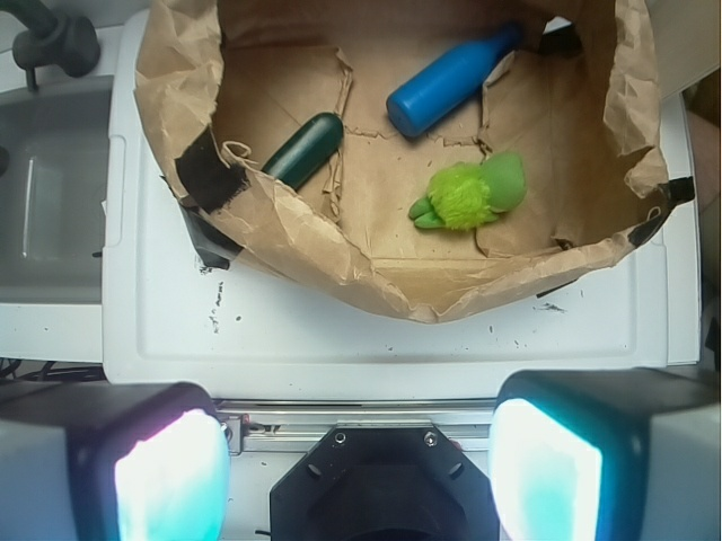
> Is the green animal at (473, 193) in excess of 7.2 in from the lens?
Yes
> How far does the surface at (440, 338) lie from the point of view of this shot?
~10.3 in
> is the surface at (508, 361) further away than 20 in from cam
No
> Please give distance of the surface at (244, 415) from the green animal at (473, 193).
~8.4 in
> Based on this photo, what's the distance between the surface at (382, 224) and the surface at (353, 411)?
~5.2 in
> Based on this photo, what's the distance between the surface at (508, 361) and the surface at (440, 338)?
~2.0 in
